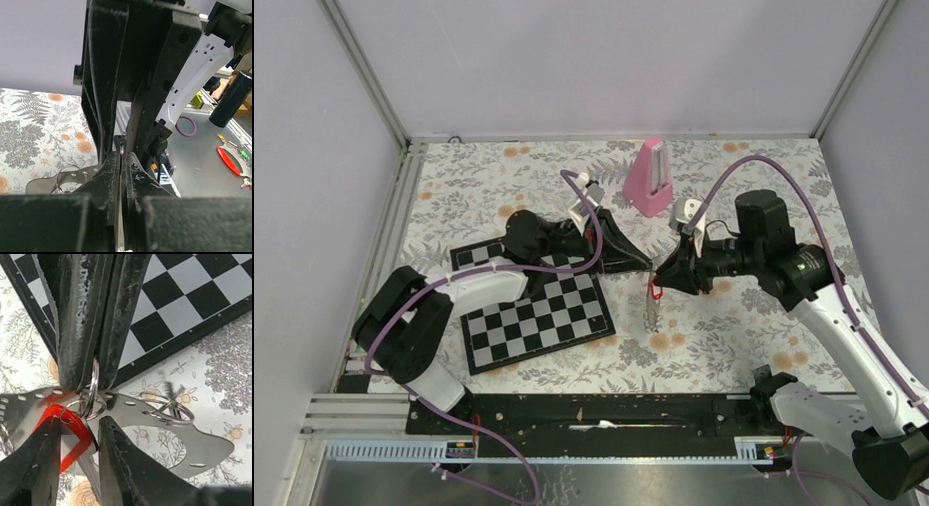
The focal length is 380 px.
Q1. Estimate the camera's range to the red-headed key @ <69, 425>. I need it in millimeters. Roughly is fine. Tell me briefly.
A1. About 145 millimetres from the camera.

Q2. Looking at this photo, what's the depth of the spot at pixel <15, 385>? I need it in millimeters. Roughly is fine. Tell me briefly.
A2. It's roughly 409 millimetres from the lens.

Q3. Identify the one closer to the camera: the spot at pixel <39, 471> or the spot at pixel <111, 309>. Tell me briefly.
A3. the spot at pixel <39, 471>

